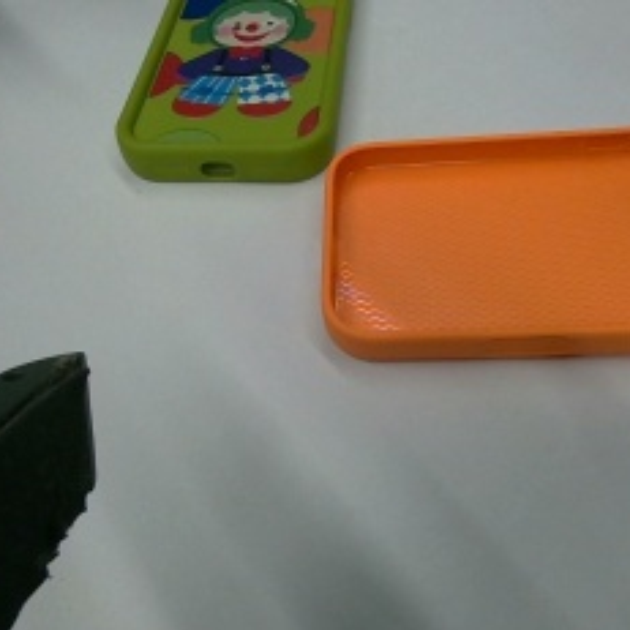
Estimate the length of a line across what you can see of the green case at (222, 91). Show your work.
Actual span ≈ 7.5 cm
Edges: (132, 91), (339, 91)
Span in the image = 339 - 132 = 207 px
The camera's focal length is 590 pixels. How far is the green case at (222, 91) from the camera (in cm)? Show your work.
Distance = focal length × actual span / span in the image = 590 × 7.5 / 207 = 21.4 cm
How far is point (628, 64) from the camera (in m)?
0.214
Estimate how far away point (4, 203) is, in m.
0.208
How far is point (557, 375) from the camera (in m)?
0.154
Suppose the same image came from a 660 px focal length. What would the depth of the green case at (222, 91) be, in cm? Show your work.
Distance = focal length × actual span / span in the image = 660 × 7.5 / 207 = 23.9 cm
